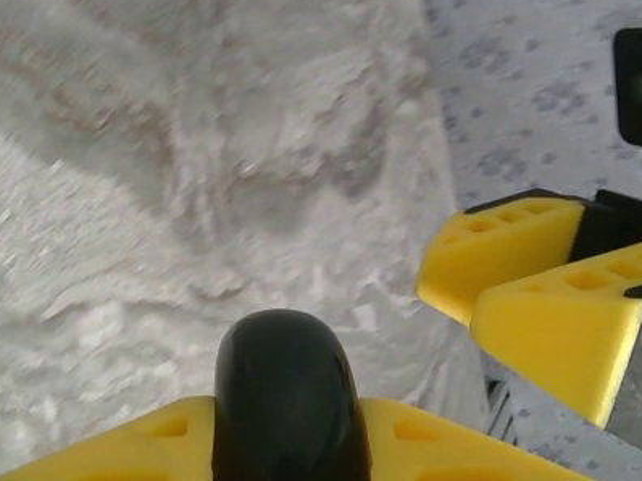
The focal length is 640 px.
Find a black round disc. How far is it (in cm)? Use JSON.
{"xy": [287, 431], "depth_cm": 7.7}
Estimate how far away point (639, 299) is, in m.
0.151
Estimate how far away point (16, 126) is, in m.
0.228
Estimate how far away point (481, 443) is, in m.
0.074
